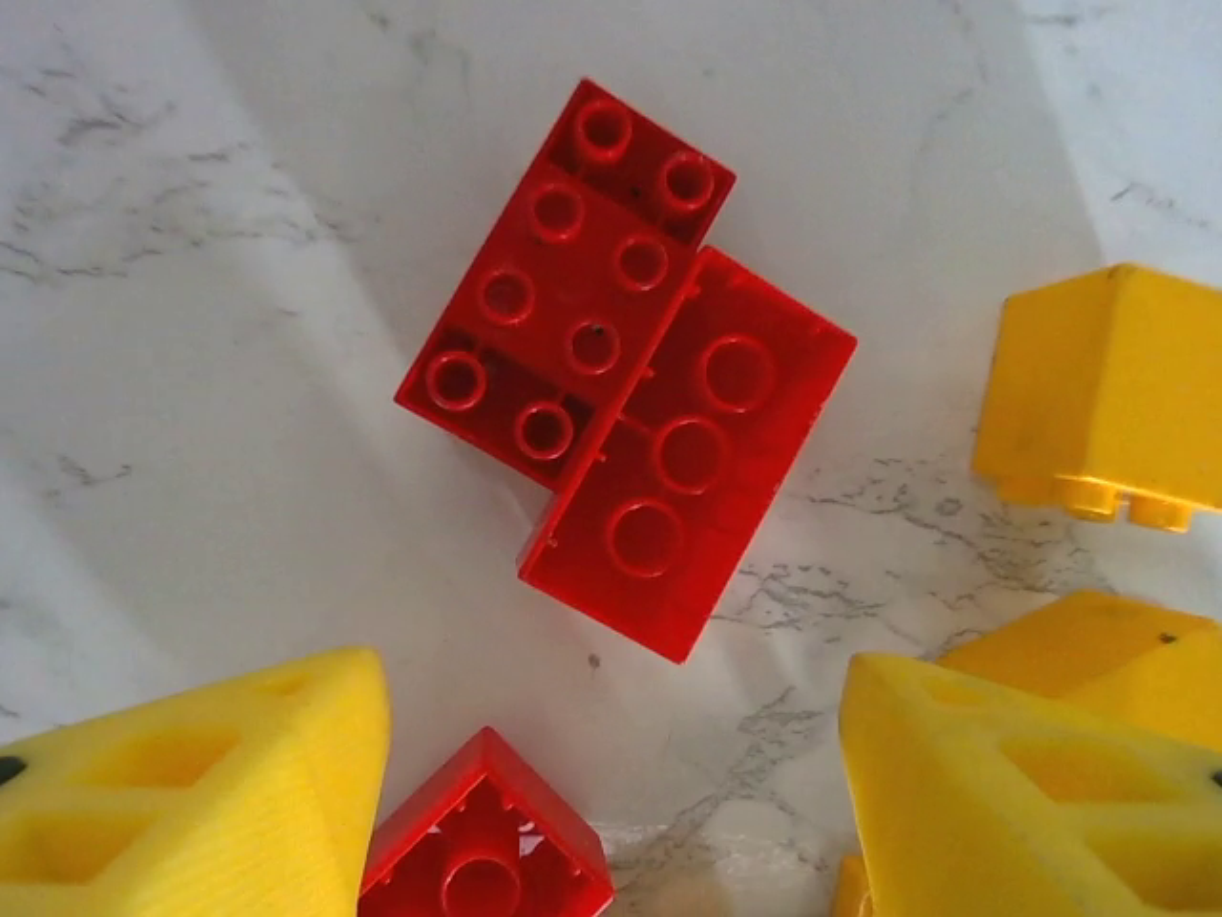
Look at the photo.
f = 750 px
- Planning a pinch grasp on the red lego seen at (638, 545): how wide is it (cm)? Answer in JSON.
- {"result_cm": 2.9}
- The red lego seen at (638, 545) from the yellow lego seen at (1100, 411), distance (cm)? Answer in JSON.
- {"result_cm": 8.2}
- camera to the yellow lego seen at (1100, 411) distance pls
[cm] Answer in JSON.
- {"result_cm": 12.7}
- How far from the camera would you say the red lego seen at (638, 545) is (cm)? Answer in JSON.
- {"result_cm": 12.5}
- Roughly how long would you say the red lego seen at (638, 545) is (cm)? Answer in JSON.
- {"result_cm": 6.3}
